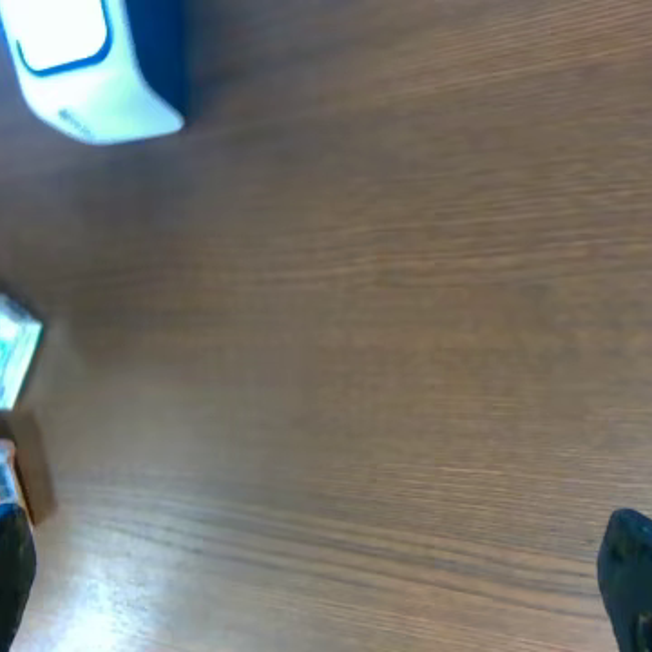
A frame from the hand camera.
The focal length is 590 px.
[request] With pixel columns counted from the left edge, is the barcode's column minus the centre column positive or negative?
[reply] negative
[request] Compared with the left side of the image, does the right side show less or more of the barcode?
[reply] less
